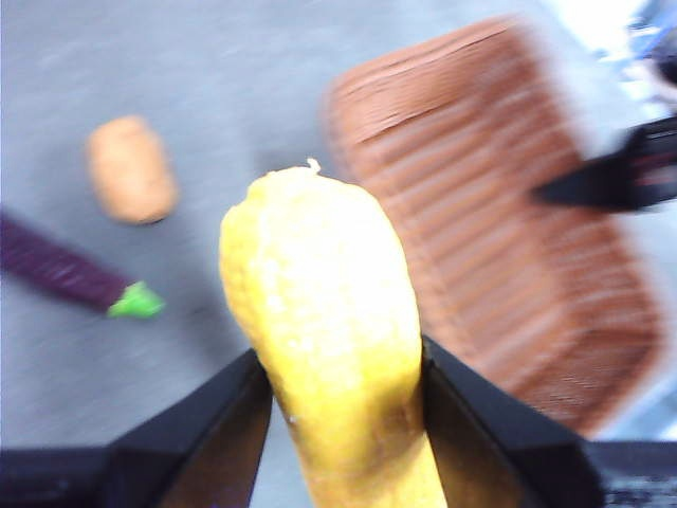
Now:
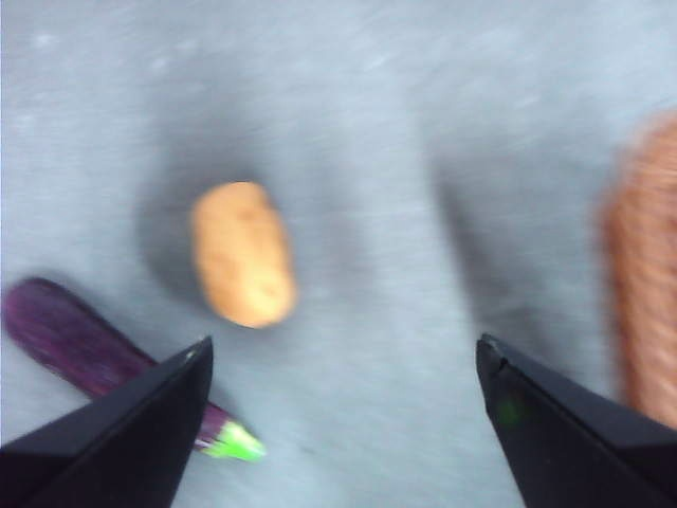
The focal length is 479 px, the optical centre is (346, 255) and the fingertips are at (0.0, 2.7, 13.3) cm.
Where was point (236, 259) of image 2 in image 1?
[122, 164]
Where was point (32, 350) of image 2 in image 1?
out of view
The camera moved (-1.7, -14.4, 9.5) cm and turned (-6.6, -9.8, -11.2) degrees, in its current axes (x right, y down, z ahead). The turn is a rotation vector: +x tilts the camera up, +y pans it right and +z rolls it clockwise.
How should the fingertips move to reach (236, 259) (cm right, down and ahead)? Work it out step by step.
In image 1: (122, 164)
Lens distortion: small
Corrected for the turn = (122, 164) rotated by (6.6, 9.8, 11.2) degrees = (235, 79)
Disparity in y = 79 - 259 = -180 px
Pixels from centre = 79 - 255 = -176 px
Depth = (focal length * move down - pixels from centre * move ahead) / disparity = (479 * (-14.4) - (-176) * 9.5) / (-180) = (-6897.6 - (-1672)) / (-180) = -5225.6 / (-180) = 29.0 cm
Right of the camera = (x - centre x) * depth / focal length = (236 - 346) * 29.0 / 479 = -6.7 cm
Down from the camera = (y - centre y) * depth / focal length = (259 - 255) * 29.0 / 479 = 0.2 cm
From the fingertips = (right, down, depth) - fingertips = (-6.7, 0.2, 29.0) - (0.0, 2.7, 13.3) = (-6.7, -2.5, 15.7) cm
Between the fingers? no
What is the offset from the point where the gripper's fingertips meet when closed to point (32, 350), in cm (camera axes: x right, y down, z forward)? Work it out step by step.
In image 1: out of view, so can't triangulate
Depth: about 27.5 cm
Right of the camera = (x - centre x) * depth / focal length = (32 - 346) * 27.5 / 479 = -18.0 cm
Down from the camera = (y - centre y) * depth / focal length = (350 - 255) * 27.5 / 479 = 5.5 cm
From the fingertips = (right, down, depth) - fingertips = (-18.0, 5.5, 27.5) - (0.0, 2.7, 13.3) = (-18.0, 2.8, 14.2) cm
Between the fingers? no
